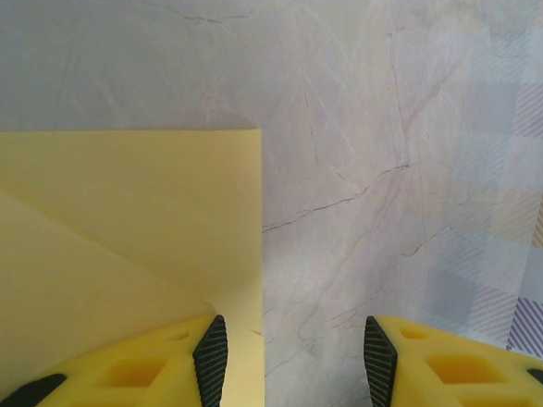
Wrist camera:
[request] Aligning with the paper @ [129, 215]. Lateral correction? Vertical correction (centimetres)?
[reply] Just 3.3 cm to the left and 3.7 cm up.
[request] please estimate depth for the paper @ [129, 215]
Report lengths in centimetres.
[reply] Around 7.3 cm.
